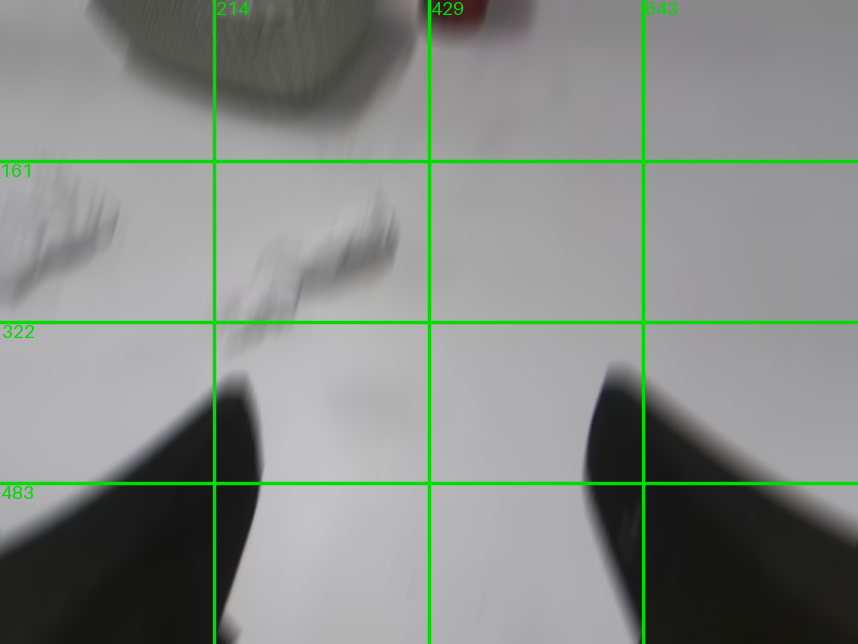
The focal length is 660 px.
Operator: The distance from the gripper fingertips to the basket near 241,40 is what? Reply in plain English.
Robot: The gap between the jaw tips and the basket near 241,40 is about 37.1 centimetres.
